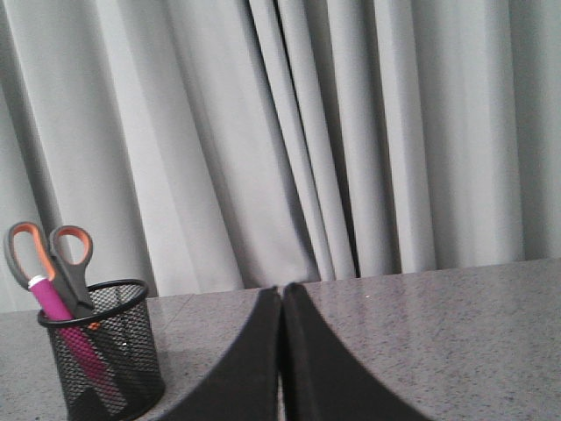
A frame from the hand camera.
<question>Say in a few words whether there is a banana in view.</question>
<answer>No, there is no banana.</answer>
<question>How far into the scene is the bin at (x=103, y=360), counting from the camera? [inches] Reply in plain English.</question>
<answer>The photo places the bin at (x=103, y=360) at a depth of 13.5 inches.</answer>
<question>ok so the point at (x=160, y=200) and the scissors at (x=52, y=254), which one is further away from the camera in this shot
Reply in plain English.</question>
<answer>Out of the point at (x=160, y=200) and the scissors at (x=52, y=254), the one further from the camera is the point at (x=160, y=200).</answer>
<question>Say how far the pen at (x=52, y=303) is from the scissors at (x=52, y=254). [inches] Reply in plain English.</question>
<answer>The estimated distance from the scissors at (x=52, y=254) to the pen at (x=52, y=303) is 2.2 inches.</answer>
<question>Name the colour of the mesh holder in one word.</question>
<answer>Black</answer>
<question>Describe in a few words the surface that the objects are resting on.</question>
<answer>A speckled grey surface</answer>
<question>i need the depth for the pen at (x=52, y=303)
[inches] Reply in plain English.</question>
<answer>Measured from the camera, the pen at (x=52, y=303) is 14.4 inches away.</answer>
